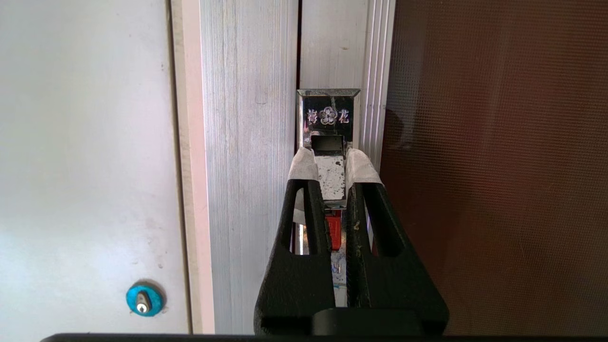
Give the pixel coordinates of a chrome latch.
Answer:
[328,112]

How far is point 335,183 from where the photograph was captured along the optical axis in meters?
0.141

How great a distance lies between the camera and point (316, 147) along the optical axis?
0.484 ft
